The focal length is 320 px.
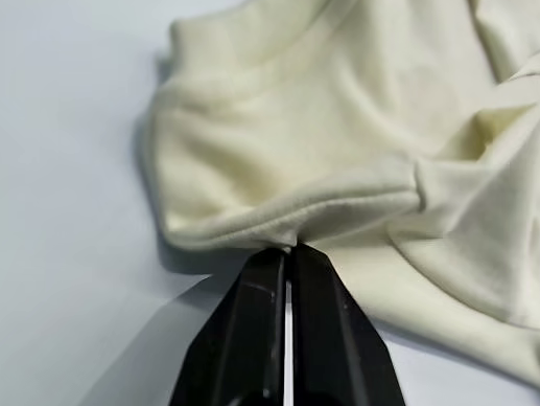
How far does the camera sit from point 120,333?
0.084 metres

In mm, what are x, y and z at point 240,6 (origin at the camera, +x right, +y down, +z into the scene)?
(-9, -62, 108)

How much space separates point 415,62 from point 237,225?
101mm

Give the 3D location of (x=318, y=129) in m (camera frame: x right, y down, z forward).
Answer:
(0.016, -0.024, 0.106)

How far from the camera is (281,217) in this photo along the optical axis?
0.261 ft

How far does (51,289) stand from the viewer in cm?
8.0

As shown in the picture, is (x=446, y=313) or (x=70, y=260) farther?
(x=446, y=313)

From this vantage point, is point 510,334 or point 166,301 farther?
point 510,334

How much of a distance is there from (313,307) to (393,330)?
6.4 cm

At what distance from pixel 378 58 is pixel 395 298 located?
86 mm

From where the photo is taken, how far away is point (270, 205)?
8.1 centimetres

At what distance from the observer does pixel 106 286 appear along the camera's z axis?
8.5cm

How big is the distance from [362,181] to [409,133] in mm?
55

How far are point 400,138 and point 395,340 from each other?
7.7 cm

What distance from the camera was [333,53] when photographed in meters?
0.113

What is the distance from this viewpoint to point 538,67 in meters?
0.168

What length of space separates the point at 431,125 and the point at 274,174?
0.255 ft

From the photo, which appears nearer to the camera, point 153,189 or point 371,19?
point 153,189

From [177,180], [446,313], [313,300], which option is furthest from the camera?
[446,313]

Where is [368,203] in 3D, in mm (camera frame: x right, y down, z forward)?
(26, 0, 82)

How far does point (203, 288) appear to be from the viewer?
0.306ft

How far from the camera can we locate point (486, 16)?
0.152m

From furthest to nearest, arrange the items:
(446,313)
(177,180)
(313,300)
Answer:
(446,313)
(177,180)
(313,300)
